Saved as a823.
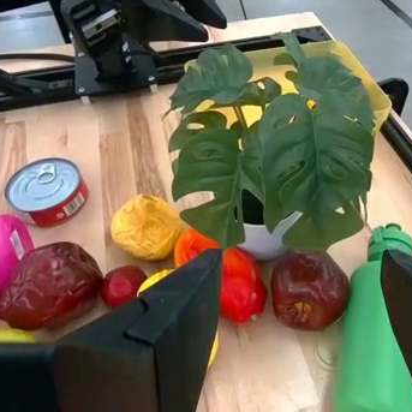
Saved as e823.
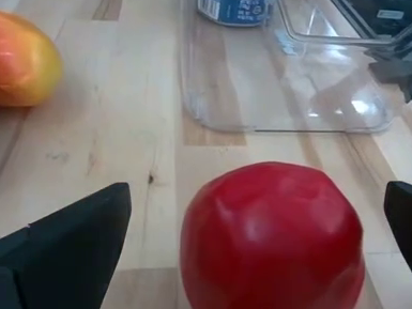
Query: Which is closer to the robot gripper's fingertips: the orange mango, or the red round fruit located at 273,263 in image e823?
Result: the red round fruit
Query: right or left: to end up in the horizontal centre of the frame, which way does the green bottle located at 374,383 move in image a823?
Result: left
